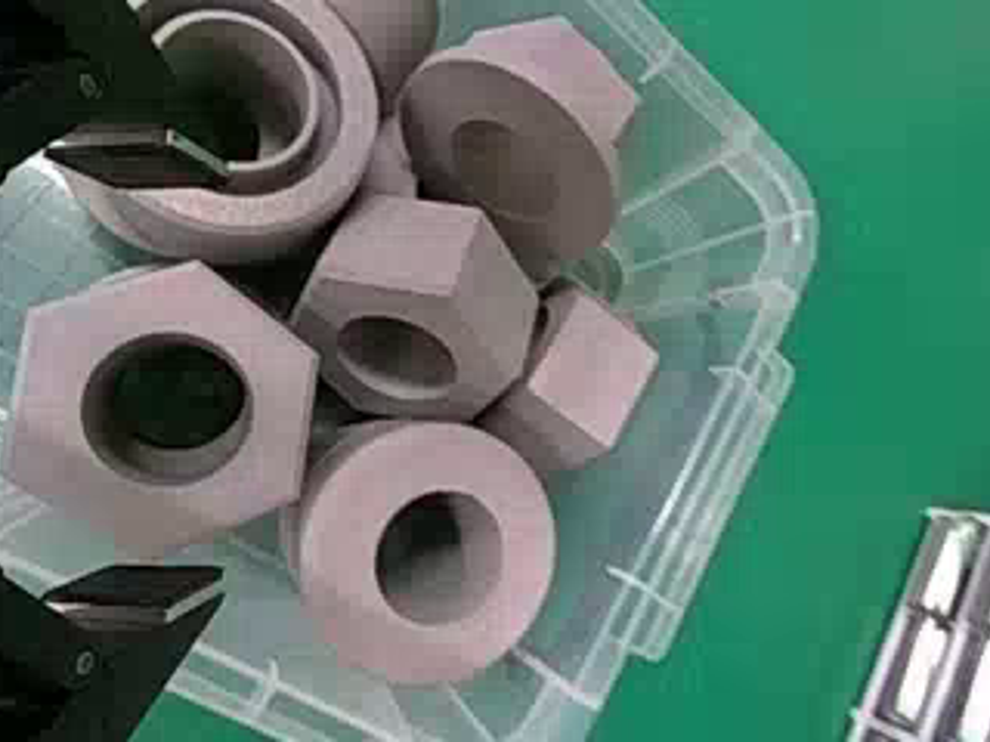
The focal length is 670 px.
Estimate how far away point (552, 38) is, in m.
0.241
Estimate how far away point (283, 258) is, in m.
0.266
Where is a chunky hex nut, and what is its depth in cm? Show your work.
Location: (416, 310)
Endpoints: (305, 294), (532, 326)
Span in the image = √((532 − 305)² + (326 − 294)²) = 229 px
True span ≈ 8.9 cm
Depth = focal length × true span / span in the image = 670 × 8.9 / 229 = 26.0 cm
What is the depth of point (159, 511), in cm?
20.8
